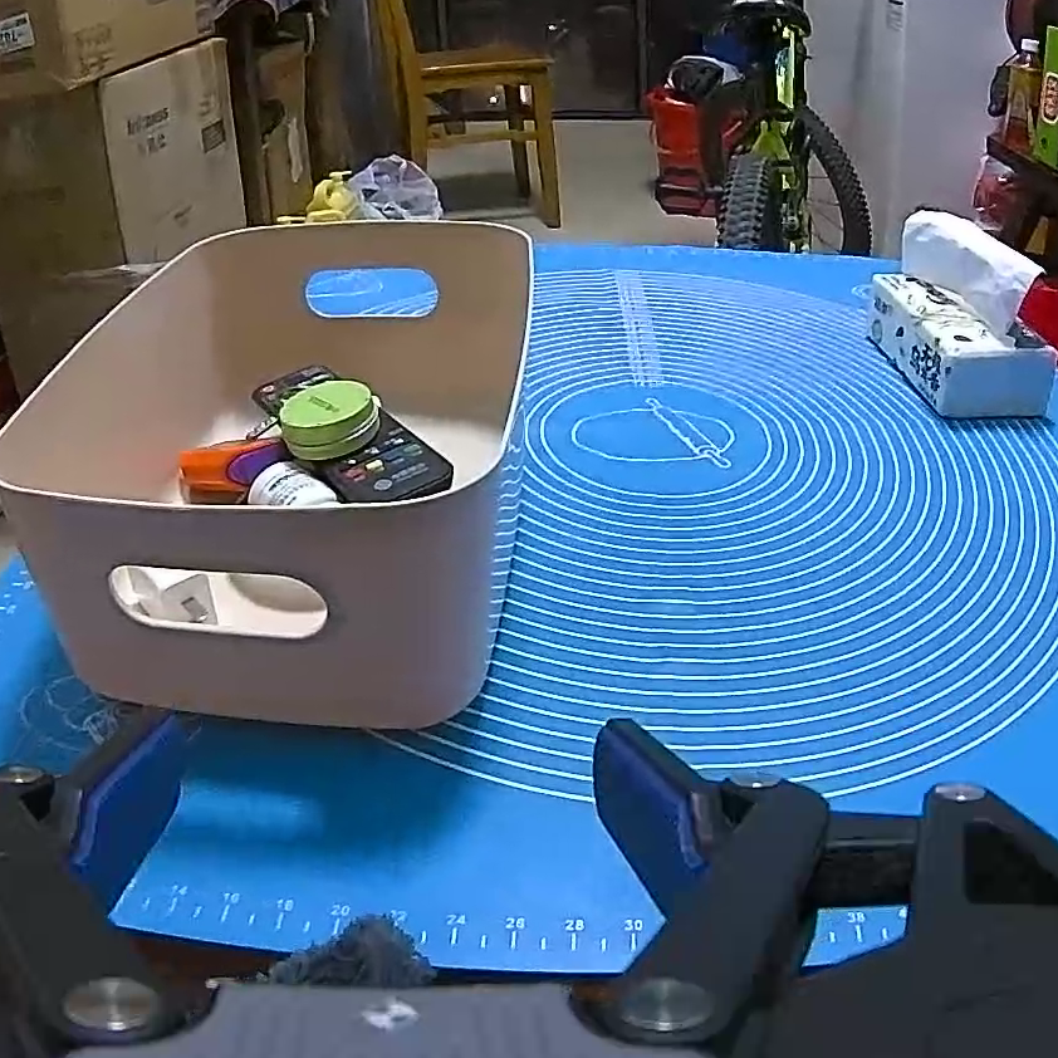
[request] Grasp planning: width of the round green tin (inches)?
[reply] Around 2.0 in.
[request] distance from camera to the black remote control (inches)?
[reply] Around 17.8 in.
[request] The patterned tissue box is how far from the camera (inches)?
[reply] Around 20.3 in.
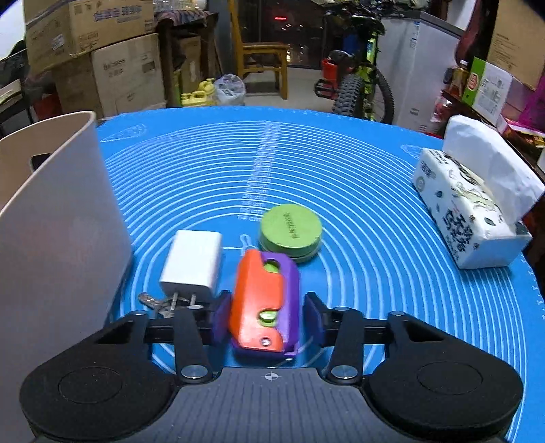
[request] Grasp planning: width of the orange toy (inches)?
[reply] Around 1.4 in.
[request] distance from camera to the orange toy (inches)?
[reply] Around 5.0 in.
